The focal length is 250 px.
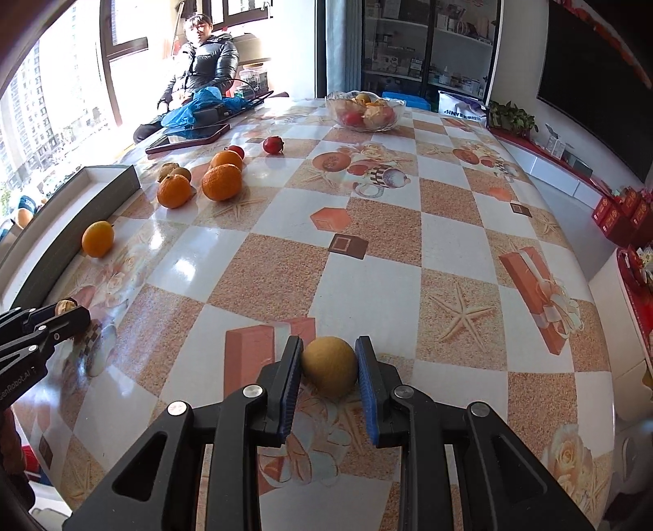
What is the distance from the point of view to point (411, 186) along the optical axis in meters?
0.226

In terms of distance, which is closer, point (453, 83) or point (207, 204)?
point (207, 204)

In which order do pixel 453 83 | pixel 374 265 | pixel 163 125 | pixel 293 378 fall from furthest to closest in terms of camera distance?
pixel 453 83 → pixel 163 125 → pixel 374 265 → pixel 293 378

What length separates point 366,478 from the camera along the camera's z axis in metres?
0.086

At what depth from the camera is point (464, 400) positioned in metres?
0.107

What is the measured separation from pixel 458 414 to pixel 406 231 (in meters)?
0.145

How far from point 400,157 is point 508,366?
25.3 centimetres

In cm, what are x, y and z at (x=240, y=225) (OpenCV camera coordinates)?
(-6.9, -4.2, 18.7)

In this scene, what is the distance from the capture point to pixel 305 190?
0.217 m

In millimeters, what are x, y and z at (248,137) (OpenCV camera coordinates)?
(-118, -208, 316)

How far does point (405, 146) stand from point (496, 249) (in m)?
0.197

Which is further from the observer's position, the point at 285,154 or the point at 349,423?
the point at 285,154

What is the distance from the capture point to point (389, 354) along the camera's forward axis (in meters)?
0.126

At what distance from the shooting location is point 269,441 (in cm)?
6.2

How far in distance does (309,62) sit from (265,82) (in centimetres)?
33.5

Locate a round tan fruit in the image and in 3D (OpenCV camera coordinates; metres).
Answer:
[329,366], at (0.000, 0.037, 0.101)

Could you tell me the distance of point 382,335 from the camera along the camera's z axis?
0.133 m

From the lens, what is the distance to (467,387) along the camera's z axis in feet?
0.365
